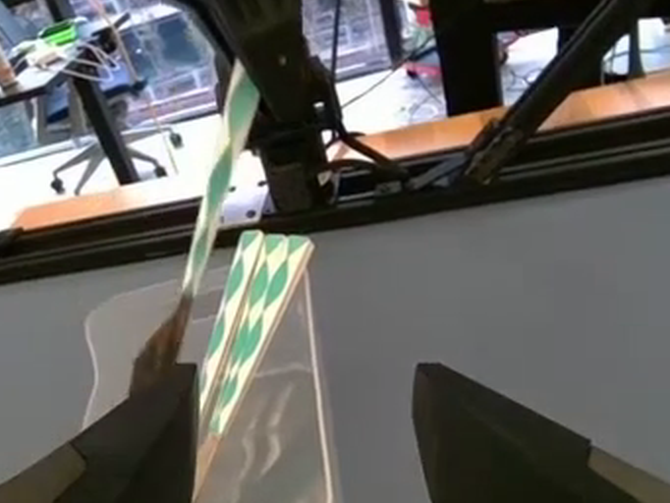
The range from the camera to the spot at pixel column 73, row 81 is 2047 millimeters.
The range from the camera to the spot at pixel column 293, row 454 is 353 millimeters.
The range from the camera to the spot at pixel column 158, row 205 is 626 millimeters.
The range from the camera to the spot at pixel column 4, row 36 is 2034 millimeters.
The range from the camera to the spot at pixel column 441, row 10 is 830 millimeters.
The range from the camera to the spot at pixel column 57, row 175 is 3203 millimeters.
